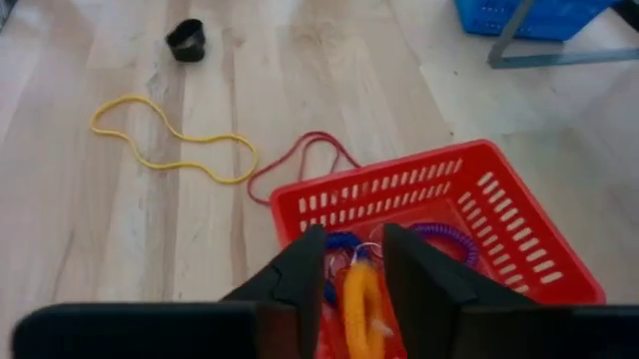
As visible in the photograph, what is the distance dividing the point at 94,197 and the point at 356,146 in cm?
21.0

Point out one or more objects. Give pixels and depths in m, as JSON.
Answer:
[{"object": "red basket", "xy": [499, 215], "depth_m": 0.214}]

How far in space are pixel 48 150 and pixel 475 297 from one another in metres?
0.324

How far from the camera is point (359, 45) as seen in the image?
0.354m

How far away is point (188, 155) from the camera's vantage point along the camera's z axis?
0.870 ft

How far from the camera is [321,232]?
0.097 meters

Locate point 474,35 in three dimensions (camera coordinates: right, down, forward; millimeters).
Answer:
(181, -171, 377)

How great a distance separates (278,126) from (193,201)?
9.7 cm

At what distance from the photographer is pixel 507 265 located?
21.5 cm

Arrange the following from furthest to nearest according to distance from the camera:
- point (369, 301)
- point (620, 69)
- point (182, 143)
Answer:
point (620, 69), point (182, 143), point (369, 301)

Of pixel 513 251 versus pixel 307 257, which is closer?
pixel 307 257

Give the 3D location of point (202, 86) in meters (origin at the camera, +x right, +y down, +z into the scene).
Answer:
(-0.113, -0.090, 0.307)

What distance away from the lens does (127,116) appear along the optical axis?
283 mm

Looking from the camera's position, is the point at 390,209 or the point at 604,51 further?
the point at 604,51

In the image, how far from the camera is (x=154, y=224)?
0.761 feet

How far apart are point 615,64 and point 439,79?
0.217m

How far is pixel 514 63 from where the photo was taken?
351 millimetres

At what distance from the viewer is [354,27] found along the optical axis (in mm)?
371
